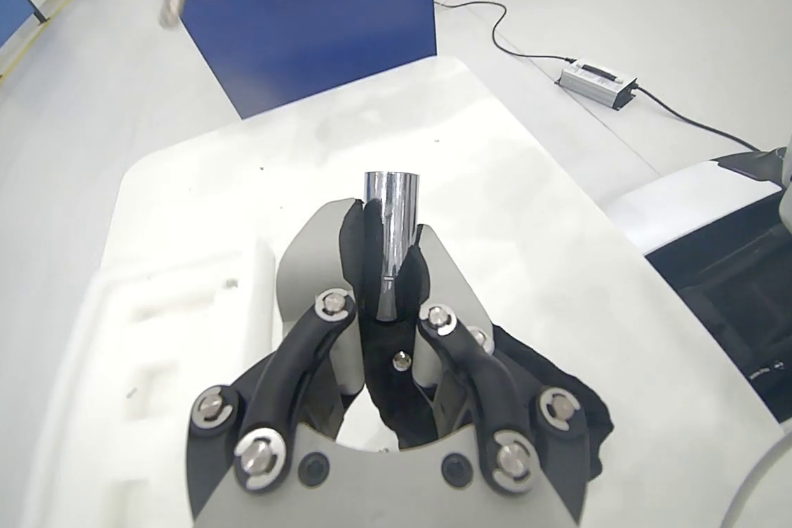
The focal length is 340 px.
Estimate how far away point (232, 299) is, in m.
0.330
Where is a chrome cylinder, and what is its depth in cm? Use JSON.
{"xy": [390, 193], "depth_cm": 11.0}
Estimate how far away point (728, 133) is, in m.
1.125
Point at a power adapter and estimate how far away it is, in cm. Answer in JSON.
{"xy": [610, 89], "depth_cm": 124.9}
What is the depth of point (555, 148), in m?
1.222
